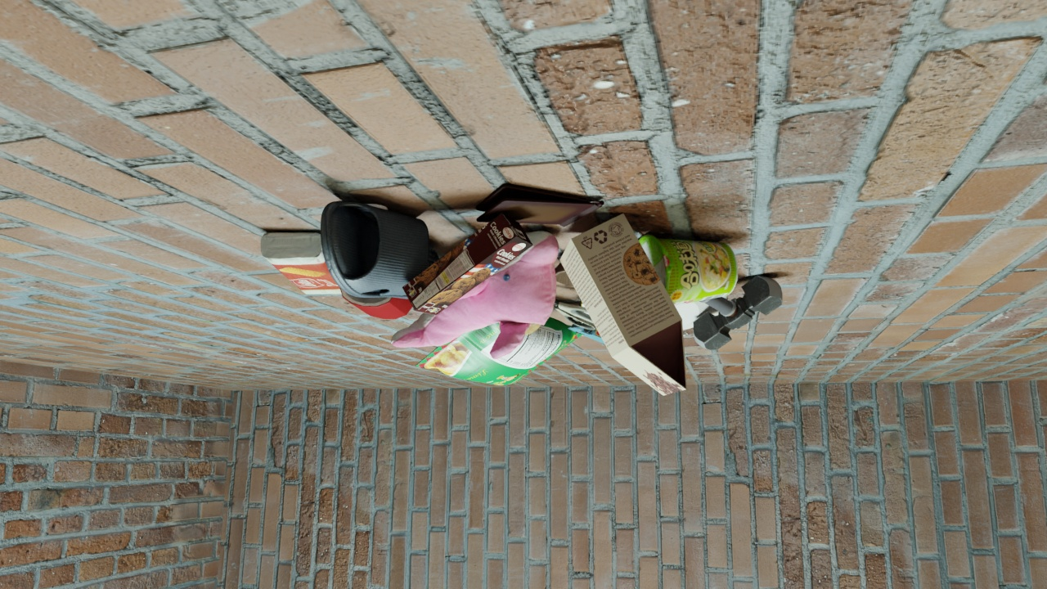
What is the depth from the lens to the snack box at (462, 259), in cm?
83.3
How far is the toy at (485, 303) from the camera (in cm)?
97.5
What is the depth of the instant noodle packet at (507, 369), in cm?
131.7
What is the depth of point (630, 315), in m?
0.844
